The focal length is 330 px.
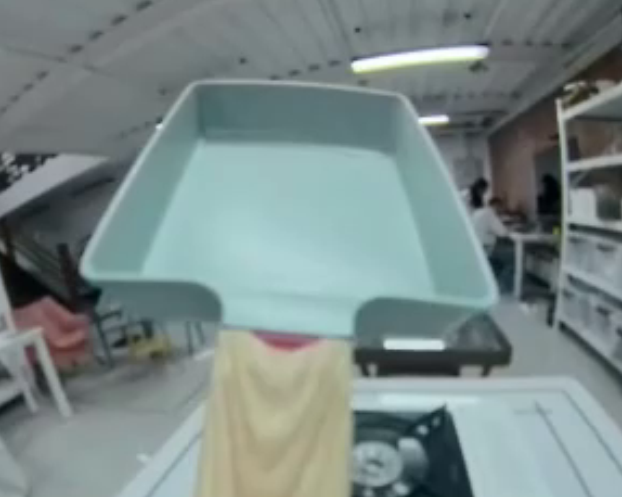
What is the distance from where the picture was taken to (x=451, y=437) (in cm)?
34.8

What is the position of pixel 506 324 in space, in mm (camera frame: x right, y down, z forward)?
(1961, 654, 3007)

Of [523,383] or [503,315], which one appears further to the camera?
[503,315]

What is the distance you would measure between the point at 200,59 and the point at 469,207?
12.592ft

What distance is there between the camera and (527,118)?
4581 millimetres

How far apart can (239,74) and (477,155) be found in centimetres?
466.9

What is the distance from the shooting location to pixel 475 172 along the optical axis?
6312 mm

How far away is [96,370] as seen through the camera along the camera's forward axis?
292.5 centimetres

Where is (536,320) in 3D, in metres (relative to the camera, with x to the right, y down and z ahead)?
(2.324, 0.598, 3.014)

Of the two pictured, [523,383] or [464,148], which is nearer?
[523,383]

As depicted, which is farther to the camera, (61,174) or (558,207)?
(61,174)

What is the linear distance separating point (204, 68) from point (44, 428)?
3905mm

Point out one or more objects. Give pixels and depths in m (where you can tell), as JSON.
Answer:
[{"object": "pan", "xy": [293, 211]}, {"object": "black burner", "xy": [402, 461], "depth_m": 0.317}]

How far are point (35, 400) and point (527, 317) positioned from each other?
200.81 inches

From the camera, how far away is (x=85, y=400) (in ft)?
7.318

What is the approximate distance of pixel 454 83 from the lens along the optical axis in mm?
4813

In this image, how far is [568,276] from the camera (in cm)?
269.1

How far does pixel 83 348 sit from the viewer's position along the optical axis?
9.355 ft
